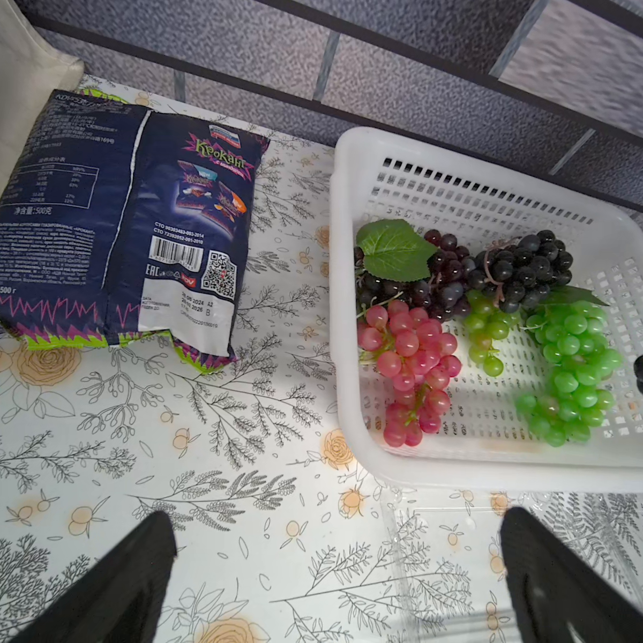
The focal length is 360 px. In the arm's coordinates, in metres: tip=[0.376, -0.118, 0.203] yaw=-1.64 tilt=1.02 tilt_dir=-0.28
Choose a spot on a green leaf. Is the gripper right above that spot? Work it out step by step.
Green leaf: at (397, 251)
Going straight down, the gripper lands at: (244, 533)
Offset right in the image: about 0.100 m
Offset up in the image: about 0.204 m
Image right, in the arm's axes = (cos(yaw), sin(yaw)) = (cos(-1.64), sin(-1.64)) = (-0.069, -0.998)
Image up, in the arm's axes = (-sin(yaw), cos(yaw)) = (0.998, -0.069)
Move = offset right * image right + offset up * image up = 0.100 * (-0.069, -0.998) + 0.204 * (0.998, -0.069) = (0.197, -0.114) m
Target = tip + move = (0.376, -0.118) + (0.197, -0.114) = (0.573, -0.232) m
Distance to move = sqrt(0.197^2 + (-0.114)^2) = 0.228 m
Lined up (within 0.02 m)? 0.228 >= 0.02, so no
